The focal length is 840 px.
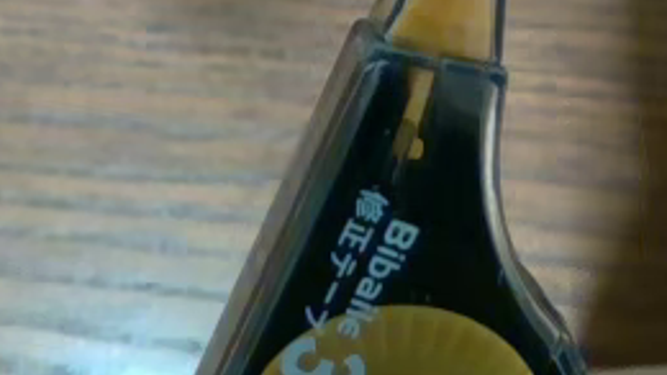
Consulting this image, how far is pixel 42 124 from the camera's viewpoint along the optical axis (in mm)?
214

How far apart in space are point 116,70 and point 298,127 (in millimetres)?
49

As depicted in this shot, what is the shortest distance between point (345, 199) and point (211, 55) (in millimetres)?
153

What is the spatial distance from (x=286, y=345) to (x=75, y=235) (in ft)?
0.518

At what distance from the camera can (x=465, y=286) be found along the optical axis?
7.3 cm

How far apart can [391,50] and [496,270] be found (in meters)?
0.021

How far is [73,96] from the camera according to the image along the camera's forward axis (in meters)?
0.214

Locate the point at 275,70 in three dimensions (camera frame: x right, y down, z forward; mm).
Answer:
(-15, -30, 218)

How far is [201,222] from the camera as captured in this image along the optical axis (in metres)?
0.221

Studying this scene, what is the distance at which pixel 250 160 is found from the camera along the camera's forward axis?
220 millimetres

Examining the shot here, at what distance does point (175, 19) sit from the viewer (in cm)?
21.5

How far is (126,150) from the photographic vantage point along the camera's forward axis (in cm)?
21.7

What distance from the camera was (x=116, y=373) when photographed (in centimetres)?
22.2

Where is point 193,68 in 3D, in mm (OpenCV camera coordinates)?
(-36, -31, 216)

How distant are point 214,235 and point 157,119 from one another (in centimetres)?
3.4

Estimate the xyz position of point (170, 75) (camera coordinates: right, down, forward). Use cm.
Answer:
(-4.2, -2.9, 21.6)

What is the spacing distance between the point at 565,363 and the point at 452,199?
1.9 cm

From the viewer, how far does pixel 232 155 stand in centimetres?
22.0
